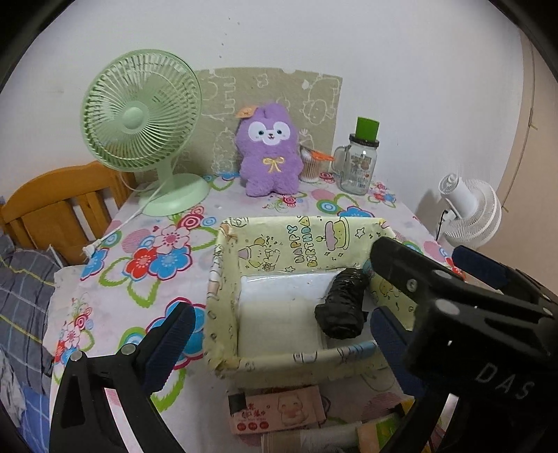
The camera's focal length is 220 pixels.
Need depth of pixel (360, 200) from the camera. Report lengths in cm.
~47.5 cm
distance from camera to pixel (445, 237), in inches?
~25.2 in
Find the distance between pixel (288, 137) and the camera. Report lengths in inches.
~16.7 in
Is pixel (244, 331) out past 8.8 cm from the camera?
yes
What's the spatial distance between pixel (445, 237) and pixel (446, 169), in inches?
~10.8 in
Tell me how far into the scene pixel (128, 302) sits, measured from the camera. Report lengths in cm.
~23.5 cm
